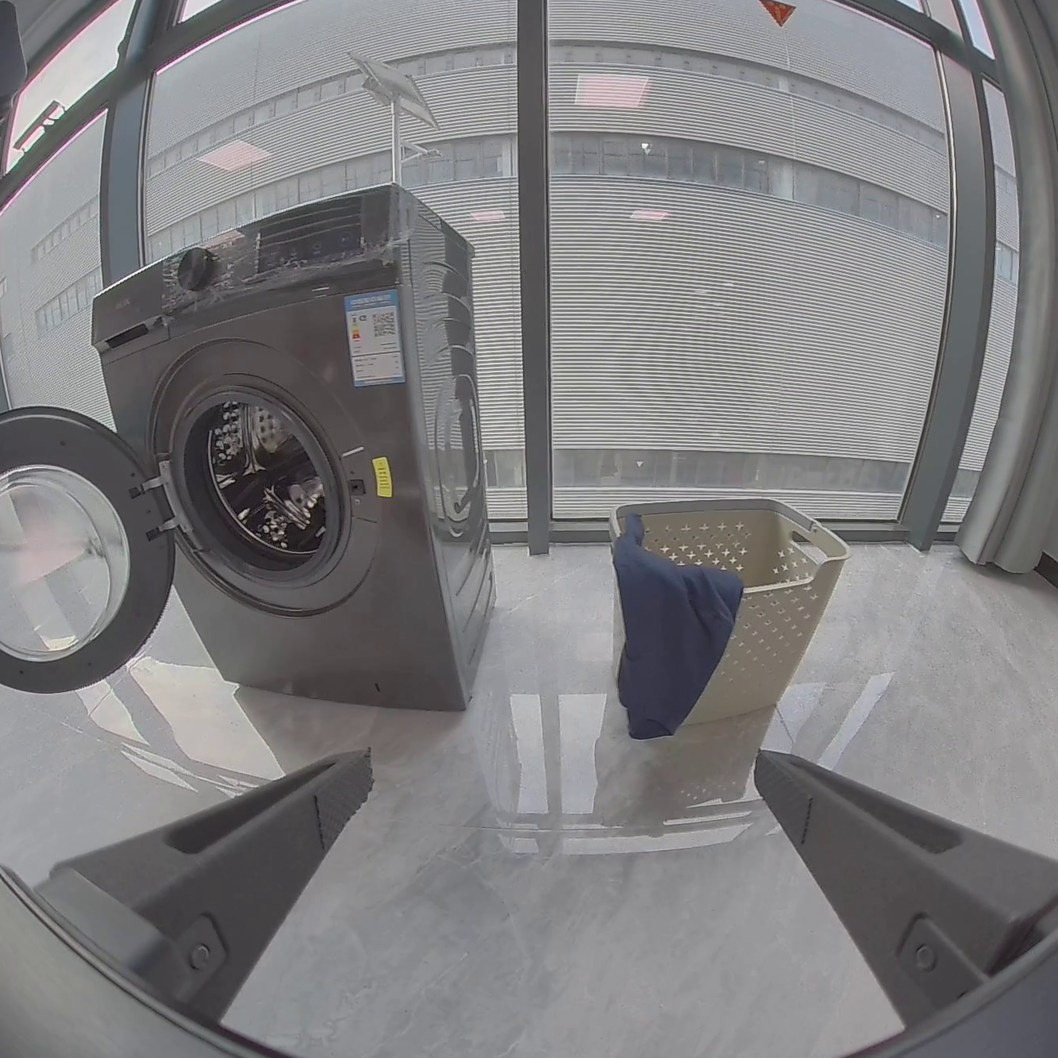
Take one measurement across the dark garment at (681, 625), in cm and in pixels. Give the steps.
Physical span ~ 14.4 cm
Endpoints: (624, 627), (733, 624)
Span in pixels = sqrt((733 - 624)**2 + (627 - 624)**2) = 109 px
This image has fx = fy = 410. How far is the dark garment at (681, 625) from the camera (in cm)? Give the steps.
Depth = focal length * physical span / span in pixels = 410 * 14.4 / 109 = 54.2 cm
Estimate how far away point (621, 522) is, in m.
0.709
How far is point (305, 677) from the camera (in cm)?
73.3
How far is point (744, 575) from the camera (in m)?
0.846
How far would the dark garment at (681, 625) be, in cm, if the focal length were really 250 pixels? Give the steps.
Depth = focal length * physical span / span in pixels = 250 * 14.4 / 109 = 33.0 cm
